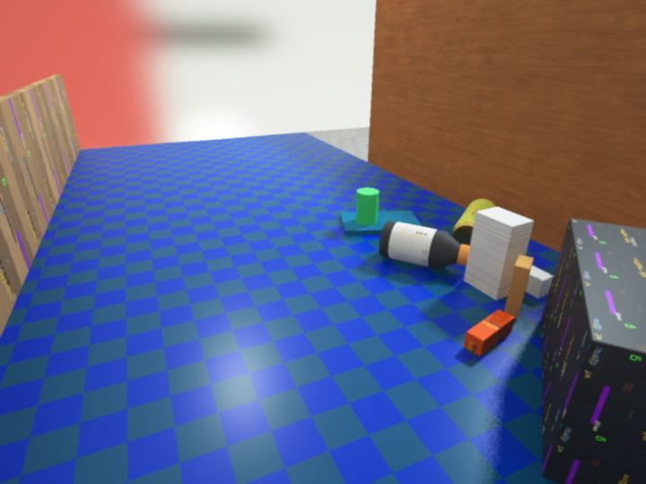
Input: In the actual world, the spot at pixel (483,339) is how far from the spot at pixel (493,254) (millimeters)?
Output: ~136 millimeters.
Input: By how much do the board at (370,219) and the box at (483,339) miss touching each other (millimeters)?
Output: ~265 millimeters.
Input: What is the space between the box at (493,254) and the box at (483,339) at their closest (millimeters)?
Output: ~53 millimeters.
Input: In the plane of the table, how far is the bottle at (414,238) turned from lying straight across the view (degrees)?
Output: ~28 deg.
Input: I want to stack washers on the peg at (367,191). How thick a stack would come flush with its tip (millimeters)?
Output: ~58 millimeters.
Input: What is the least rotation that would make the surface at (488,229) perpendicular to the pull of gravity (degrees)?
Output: ~90 deg.
